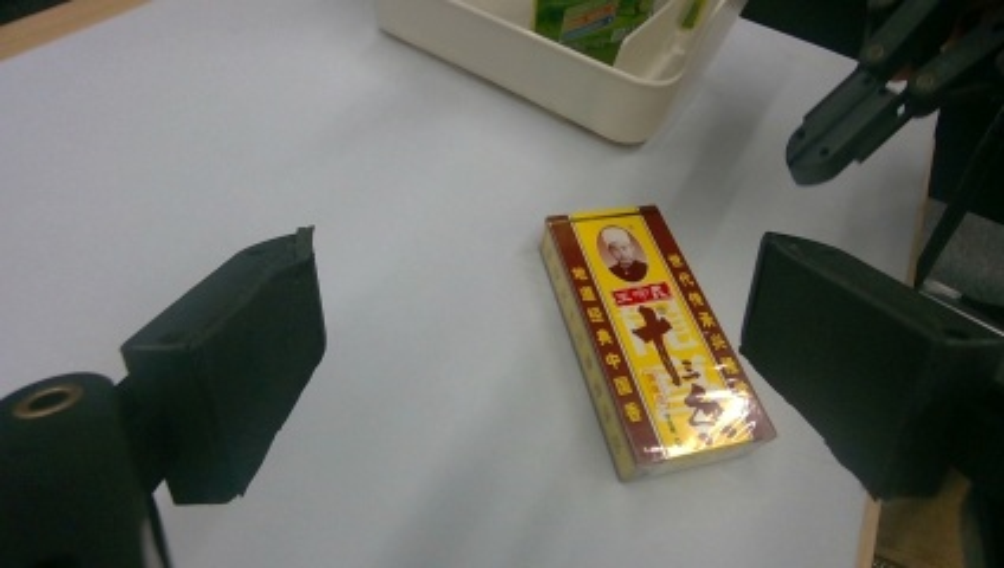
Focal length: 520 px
The estimated width of the box near 680,415 is 6 cm.
Taking its longest dimension, the box near 680,415 measures about 12 cm.
Relative to the camera, the box near 680,415 sits at a depth of 19 cm.
